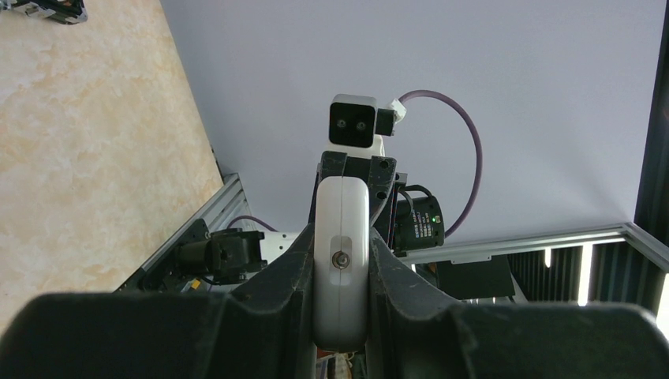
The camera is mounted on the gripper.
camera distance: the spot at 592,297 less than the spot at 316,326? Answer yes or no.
no
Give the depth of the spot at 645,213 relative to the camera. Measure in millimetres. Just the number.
1897
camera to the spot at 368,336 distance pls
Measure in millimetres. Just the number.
100
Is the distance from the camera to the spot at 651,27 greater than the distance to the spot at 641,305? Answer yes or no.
no
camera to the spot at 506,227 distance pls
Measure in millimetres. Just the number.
847
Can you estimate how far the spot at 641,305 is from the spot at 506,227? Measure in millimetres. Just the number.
2704
